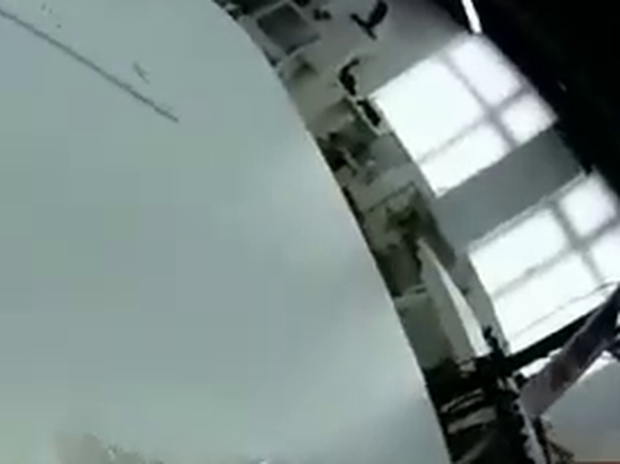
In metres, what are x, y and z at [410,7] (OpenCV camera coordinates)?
(1.449, -2.877, 5.694)

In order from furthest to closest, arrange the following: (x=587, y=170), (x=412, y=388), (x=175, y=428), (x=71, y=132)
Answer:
(x=587, y=170) > (x=412, y=388) > (x=71, y=132) > (x=175, y=428)

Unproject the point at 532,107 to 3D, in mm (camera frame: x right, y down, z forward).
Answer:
(2549, -1387, 4826)

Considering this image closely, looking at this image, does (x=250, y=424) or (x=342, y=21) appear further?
(x=342, y=21)

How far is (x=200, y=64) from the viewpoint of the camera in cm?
49.2

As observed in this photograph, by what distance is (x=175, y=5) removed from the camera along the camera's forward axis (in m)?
0.575

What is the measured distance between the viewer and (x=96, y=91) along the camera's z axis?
0.259 metres

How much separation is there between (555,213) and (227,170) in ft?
15.836

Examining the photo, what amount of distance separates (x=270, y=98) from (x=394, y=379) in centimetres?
44.5

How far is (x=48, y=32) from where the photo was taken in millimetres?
247

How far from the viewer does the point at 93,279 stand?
0.173m

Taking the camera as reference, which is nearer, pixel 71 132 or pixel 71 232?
pixel 71 232

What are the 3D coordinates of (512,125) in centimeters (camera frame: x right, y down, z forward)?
(227.6, -117.1, 487.0)

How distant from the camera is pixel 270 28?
2.879 m

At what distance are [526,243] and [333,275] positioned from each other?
4.538m

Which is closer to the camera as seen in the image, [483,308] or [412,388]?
[412,388]

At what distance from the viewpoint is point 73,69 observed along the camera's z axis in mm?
249

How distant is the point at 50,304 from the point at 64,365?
0.91 inches

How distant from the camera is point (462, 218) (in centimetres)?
479.0

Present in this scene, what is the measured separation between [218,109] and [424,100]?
5.245 meters

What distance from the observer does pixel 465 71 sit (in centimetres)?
524.2

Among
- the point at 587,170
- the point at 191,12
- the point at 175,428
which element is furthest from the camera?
the point at 587,170

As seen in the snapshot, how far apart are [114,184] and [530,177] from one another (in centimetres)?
508.1
